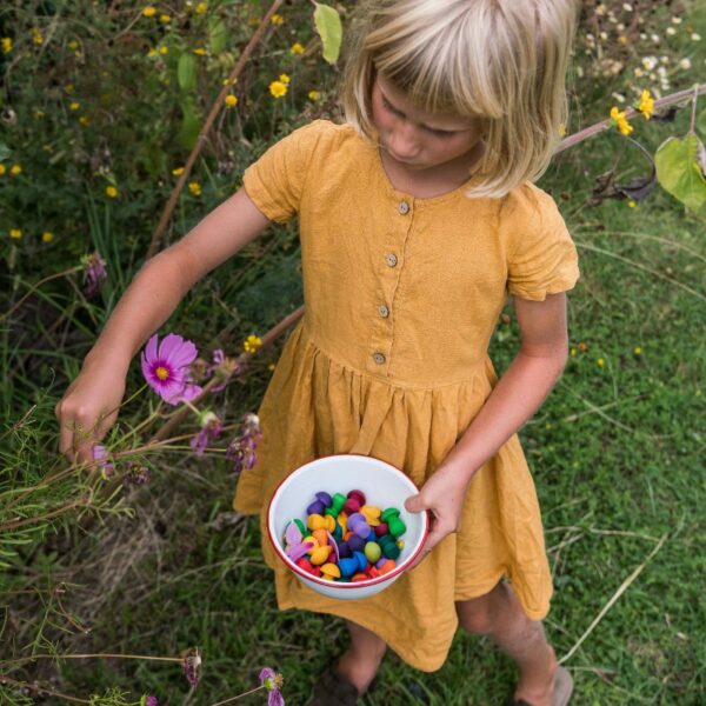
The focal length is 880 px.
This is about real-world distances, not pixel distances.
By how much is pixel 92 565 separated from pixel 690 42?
2.80 m

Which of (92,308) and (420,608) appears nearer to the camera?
(420,608)

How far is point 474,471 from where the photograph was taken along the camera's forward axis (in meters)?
1.22

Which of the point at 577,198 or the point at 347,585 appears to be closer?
the point at 347,585

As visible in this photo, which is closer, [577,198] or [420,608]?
[420,608]

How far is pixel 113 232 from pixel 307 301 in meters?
0.73

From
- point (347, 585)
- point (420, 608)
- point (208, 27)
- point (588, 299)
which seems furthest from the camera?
point (588, 299)

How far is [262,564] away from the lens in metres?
1.90

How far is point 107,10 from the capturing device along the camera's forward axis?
2057 millimetres

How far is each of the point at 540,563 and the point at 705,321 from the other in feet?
4.45

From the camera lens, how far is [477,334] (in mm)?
1241

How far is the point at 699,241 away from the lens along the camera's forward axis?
109 inches

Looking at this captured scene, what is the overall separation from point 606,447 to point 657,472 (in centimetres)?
13

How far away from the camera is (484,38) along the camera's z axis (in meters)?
0.89

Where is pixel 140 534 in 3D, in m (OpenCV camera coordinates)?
(-0.46, 0.39, 1.88)

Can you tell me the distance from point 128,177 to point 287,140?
0.84 metres

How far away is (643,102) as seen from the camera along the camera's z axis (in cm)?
127

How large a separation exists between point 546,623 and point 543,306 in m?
1.00

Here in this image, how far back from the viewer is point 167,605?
1.82m

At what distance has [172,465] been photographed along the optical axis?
1998mm

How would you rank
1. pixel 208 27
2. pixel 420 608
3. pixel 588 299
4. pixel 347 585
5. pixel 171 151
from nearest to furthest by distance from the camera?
pixel 347 585 → pixel 420 608 → pixel 208 27 → pixel 171 151 → pixel 588 299

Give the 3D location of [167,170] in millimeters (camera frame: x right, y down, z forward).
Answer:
(-428, -423, 2031)

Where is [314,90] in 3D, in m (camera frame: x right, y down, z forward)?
(-0.09, -0.63, 2.10)
